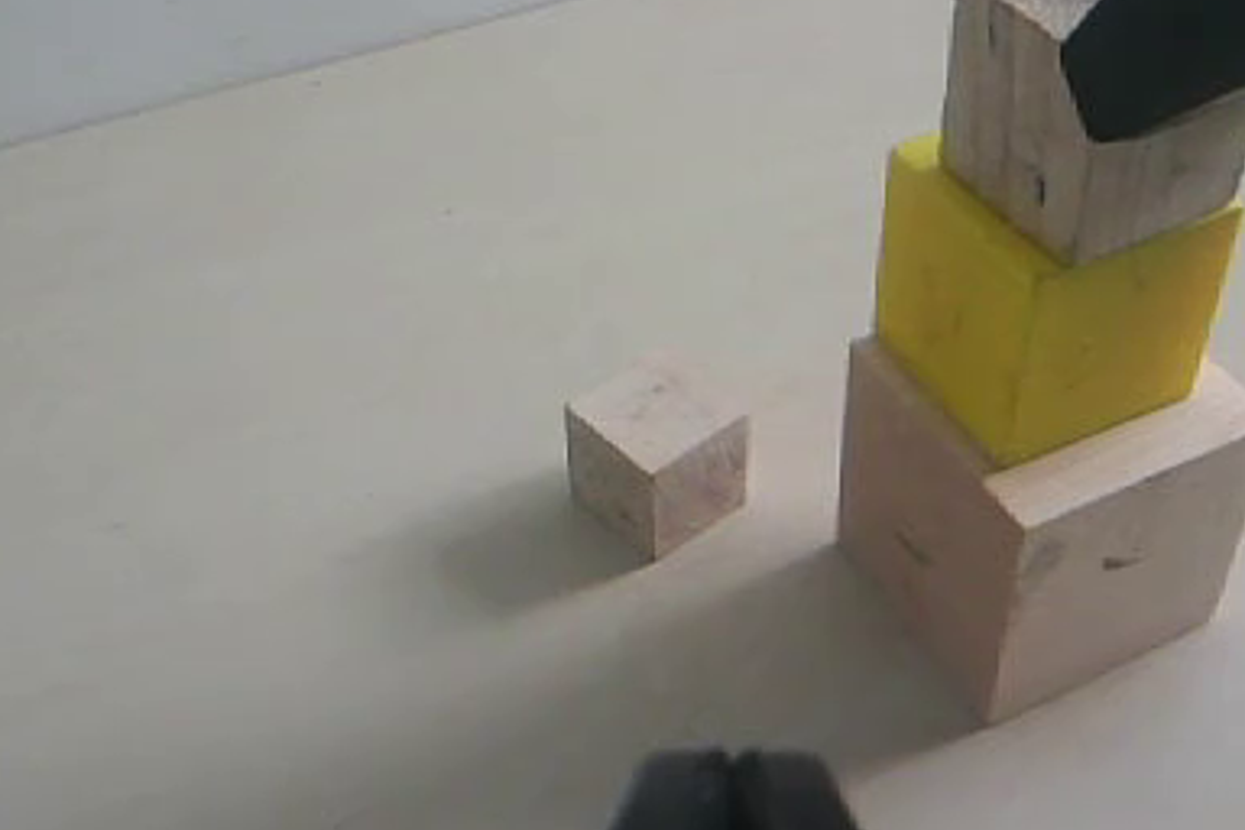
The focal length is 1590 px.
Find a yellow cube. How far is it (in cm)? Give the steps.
Pixel: (1042, 355)
Endpoints: (881, 281), (1204, 354)
Apparent size = √((1204 - 881)² + (354 - 281)²) = 331 px
Actual size ≈ 8.2 cm
Depth = focal length × actual size / apparent size = 1590 × 8.2 / 331 = 39.4 cm
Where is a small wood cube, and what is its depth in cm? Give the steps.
Pixel: (659, 455)
Endpoints: (612, 380), (705, 529)
Apparent size = √((705 - 612)² + (529 - 380)²) = 176 px
Actual size ≈ 5.3 cm
Depth = focal length × actual size / apparent size = 1590 × 5.3 / 176 = 47.9 cm
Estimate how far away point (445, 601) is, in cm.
46.8
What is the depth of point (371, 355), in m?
0.548
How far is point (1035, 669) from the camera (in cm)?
42.6
